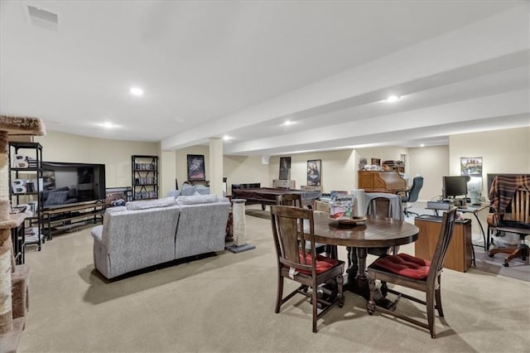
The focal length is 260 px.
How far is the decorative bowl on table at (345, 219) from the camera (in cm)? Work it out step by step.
Edge pixels: (328, 218), (366, 220)
Physical size ≈ 37.1 cm
Size in the image = √((366 - 328)² + (220 - 218)²) = 38 px
Distance = focal length · physical size / size in the image = 260 · 37.1 / 38 = 253.8 cm
